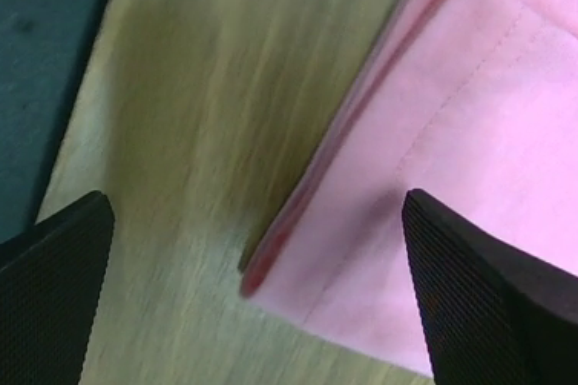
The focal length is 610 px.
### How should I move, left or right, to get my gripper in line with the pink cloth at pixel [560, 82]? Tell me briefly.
For alignment with the pink cloth at pixel [560, 82], the direction of travel is right.

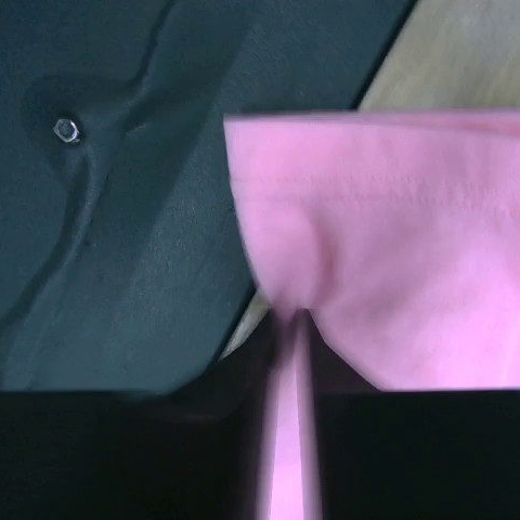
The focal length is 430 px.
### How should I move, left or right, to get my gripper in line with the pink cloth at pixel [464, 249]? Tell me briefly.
For alignment with the pink cloth at pixel [464, 249], the direction of travel is right.

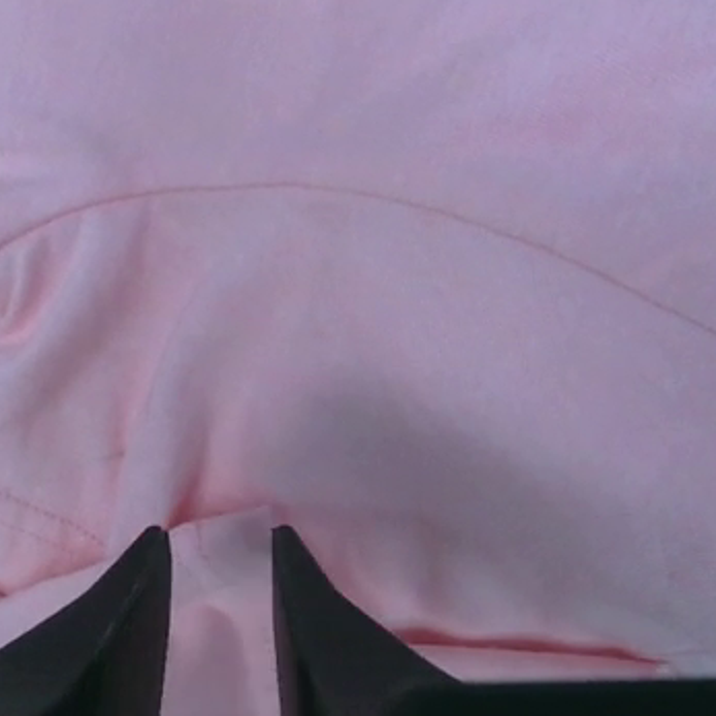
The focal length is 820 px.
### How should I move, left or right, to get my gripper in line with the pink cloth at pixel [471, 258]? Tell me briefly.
For alignment with the pink cloth at pixel [471, 258], the direction of travel is right.

